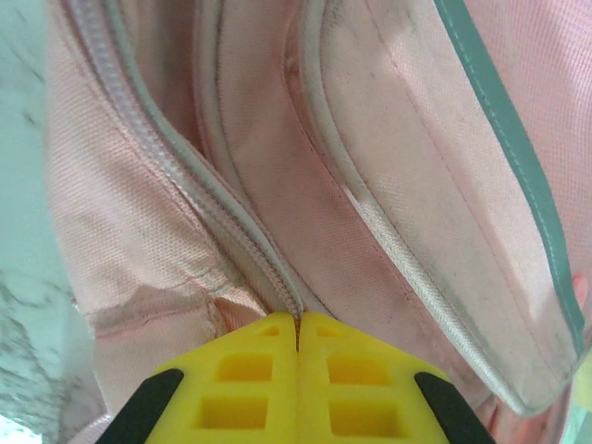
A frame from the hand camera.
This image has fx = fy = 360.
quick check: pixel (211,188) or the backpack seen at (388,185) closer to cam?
pixel (211,188)
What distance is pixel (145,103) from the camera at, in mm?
approx. 72 millimeters
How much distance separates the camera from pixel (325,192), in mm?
approx. 116 millimeters
